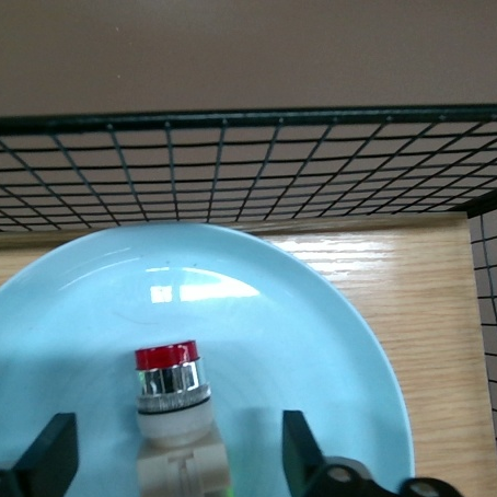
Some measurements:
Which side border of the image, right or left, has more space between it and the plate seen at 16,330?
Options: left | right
right

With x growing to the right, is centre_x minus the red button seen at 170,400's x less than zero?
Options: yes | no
no

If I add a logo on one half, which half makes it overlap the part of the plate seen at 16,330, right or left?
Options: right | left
left

